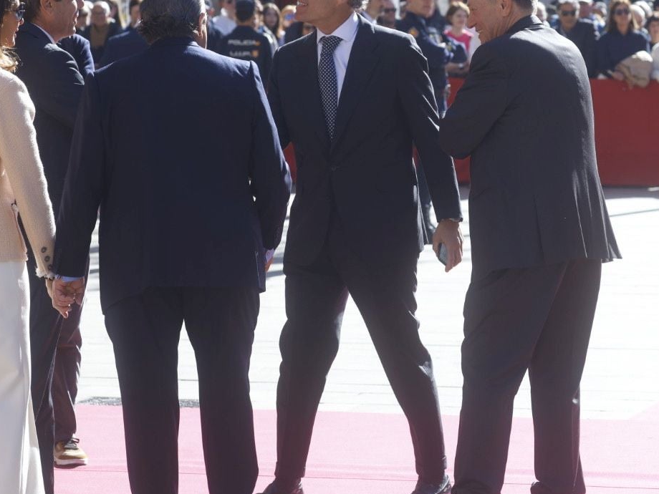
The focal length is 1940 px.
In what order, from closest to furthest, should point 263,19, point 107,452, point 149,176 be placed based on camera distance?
point 149,176
point 107,452
point 263,19

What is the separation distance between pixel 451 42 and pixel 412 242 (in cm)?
1180

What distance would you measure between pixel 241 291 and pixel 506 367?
89cm

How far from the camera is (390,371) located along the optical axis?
6.48 m

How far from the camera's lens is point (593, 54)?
18628 mm

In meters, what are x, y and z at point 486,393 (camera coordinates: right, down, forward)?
(0.49, 0.46, 6.07)

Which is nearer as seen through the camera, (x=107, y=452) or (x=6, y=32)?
(x=6, y=32)

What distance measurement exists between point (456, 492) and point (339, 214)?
3.19ft

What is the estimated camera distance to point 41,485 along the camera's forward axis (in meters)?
5.99

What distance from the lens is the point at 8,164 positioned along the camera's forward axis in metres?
5.78

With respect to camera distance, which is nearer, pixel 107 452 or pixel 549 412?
pixel 549 412

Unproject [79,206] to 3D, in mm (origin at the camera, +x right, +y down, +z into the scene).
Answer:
(-744, -121, 5794)

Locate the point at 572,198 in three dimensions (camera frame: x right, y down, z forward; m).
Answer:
(0.76, -0.15, 6.01)

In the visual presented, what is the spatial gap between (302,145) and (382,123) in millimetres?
291

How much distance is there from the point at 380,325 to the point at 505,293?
1.71 ft

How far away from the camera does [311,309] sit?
6.50 m

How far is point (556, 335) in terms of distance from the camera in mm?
6208

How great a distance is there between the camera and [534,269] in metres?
6.04

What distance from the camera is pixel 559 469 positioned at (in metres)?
6.18

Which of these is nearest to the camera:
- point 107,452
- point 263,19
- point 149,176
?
point 149,176

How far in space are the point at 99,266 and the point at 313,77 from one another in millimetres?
1047

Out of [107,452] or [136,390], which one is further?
[107,452]

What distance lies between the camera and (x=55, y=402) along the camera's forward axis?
738 cm
